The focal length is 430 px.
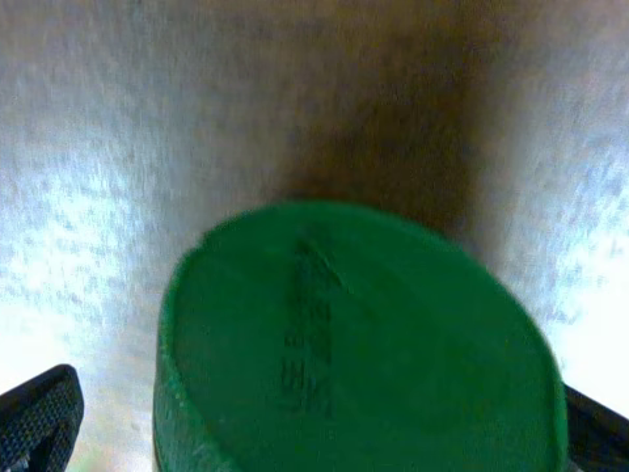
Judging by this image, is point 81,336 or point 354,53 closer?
point 354,53

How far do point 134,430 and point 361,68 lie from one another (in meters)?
0.184

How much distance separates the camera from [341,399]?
6.3cm

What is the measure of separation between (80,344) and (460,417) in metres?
0.144

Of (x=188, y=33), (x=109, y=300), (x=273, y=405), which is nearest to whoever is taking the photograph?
(x=273, y=405)

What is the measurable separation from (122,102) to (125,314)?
7.5 centimetres

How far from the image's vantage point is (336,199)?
98 mm

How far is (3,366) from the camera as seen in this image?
17.8 centimetres

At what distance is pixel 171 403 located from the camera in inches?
2.44

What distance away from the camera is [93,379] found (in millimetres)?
168

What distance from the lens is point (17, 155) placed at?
0.108 metres

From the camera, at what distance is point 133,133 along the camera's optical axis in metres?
0.098

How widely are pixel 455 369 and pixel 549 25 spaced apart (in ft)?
0.191

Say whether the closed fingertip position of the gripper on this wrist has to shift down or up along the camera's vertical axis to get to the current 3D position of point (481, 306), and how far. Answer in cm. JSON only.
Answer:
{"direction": "up", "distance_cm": 2.2}

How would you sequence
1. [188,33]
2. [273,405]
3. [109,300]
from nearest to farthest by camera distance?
[273,405] < [188,33] < [109,300]

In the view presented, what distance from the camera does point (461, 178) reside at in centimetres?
9.0

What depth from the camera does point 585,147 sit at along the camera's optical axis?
0.082m

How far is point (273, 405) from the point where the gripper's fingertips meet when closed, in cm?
3.6

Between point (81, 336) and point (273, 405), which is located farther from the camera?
point (81, 336)

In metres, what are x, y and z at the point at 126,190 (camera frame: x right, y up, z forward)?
(-0.049, 0.012, 0.108)

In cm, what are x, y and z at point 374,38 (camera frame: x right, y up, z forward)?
(1.1, 3.6, 7.7)

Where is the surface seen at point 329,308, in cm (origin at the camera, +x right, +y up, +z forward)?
(0.2, -1.2, 7.3)

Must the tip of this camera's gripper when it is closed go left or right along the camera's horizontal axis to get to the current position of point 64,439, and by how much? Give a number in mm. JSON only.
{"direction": "left", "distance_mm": 47}

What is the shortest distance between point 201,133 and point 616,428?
0.094 m

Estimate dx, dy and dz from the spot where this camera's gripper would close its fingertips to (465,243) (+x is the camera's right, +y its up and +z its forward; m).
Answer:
(0.040, 0.033, 0.003)

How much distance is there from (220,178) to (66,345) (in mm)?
108
